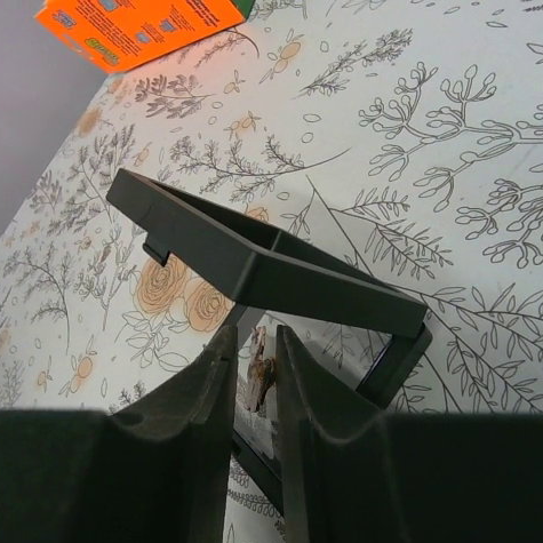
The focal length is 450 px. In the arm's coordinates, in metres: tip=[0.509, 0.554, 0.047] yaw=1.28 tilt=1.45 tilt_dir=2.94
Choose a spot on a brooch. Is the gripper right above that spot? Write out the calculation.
Brooch: at (261, 377)
Spot straight below the gripper: (288, 355)
Gap right in the image ≈ -0.003 m
Gap up in the image ≈ -0.011 m
Image right, in the arm's axes = (cos(yaw), sin(yaw)) = (cos(1.28), sin(1.28)) = (0.287, 0.958)
Image up, in the arm's axes = (-sin(yaw), cos(yaw)) = (-0.958, 0.287)
Move = gap right · image right + gap up · image up = -0.003 · (0.287, 0.958) + (-0.011) · (-0.958, 0.287) = (0.010, -0.006) m
Goal = tip + move = (0.509, 0.554) + (0.010, -0.006) = (0.519, 0.548) m
Distance to move = √(0.010² + (-0.006)²) = 0.012 m
Lined up (within 0.02 m)? 0.012 < 0.02, so yes
